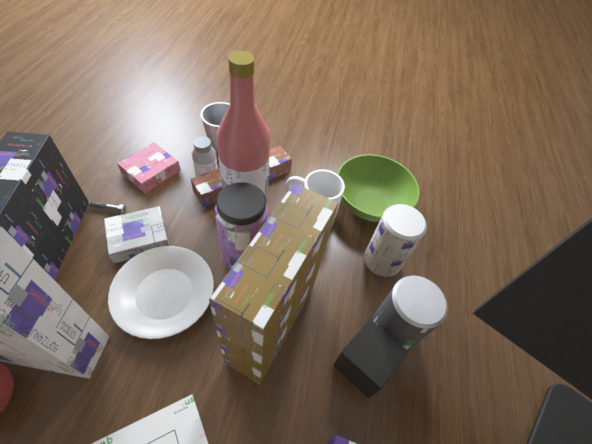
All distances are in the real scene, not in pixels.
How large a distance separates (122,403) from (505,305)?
0.481 meters

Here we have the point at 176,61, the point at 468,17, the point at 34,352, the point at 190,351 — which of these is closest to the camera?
the point at 34,352

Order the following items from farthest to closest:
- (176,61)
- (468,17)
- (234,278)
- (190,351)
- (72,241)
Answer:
(468,17)
(176,61)
(72,241)
(190,351)
(234,278)

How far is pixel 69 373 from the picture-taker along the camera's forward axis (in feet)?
1.537

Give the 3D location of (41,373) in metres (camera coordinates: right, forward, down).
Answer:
(-0.337, 0.477, 0.200)

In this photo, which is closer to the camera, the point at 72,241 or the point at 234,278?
the point at 234,278

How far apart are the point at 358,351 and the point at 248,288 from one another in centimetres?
21.0

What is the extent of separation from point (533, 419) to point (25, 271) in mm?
645

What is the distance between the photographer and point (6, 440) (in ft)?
1.415

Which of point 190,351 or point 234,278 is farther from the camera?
point 190,351

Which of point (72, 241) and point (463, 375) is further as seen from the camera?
point (72, 241)

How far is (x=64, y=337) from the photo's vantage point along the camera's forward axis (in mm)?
405

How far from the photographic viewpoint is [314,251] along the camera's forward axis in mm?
407

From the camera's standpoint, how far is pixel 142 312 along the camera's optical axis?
533 mm

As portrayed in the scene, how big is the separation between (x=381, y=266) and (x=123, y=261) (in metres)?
0.417

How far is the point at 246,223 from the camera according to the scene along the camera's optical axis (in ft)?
1.563

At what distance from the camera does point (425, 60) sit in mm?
1046

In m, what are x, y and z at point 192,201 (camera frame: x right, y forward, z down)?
(-0.192, 0.667, -0.038)

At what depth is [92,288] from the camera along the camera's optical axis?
1.808ft

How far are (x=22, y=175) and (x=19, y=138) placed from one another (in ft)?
0.249

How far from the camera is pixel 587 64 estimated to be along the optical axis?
44.21 inches

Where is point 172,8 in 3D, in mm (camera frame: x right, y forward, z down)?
(-371, 1085, -643)

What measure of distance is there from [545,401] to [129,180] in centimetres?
76.3
